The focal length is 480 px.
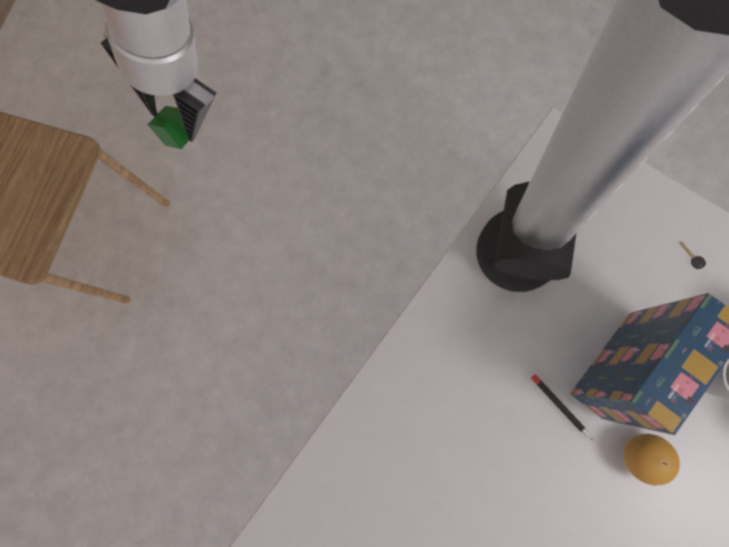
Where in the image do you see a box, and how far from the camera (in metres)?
(658, 364), 0.572 metres

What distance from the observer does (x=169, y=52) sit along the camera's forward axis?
1.454 ft

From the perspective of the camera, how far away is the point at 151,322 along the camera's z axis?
1.70 meters

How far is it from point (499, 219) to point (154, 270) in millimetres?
1369

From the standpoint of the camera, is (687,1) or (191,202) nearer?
(687,1)

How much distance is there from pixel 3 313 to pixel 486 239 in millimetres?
1799

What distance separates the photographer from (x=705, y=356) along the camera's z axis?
570 mm

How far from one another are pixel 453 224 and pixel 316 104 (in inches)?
27.65

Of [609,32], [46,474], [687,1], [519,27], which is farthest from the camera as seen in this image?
[519,27]

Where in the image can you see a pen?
(560,405)

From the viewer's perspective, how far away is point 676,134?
1723 mm

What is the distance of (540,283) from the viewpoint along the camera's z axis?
0.76 m

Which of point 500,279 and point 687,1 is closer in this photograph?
point 687,1

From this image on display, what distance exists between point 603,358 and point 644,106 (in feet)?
1.72

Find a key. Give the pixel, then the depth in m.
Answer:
(694, 260), 0.789 m

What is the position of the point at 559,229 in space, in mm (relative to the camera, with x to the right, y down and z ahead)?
(228, -51, 555)

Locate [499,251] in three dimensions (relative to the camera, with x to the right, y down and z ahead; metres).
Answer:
(0.194, -0.032, 0.684)

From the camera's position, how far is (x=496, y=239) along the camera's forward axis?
78.3cm

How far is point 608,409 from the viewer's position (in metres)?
0.67

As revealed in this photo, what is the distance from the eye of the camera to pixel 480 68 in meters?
1.82

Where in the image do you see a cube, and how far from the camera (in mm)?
[169,128], 592 mm
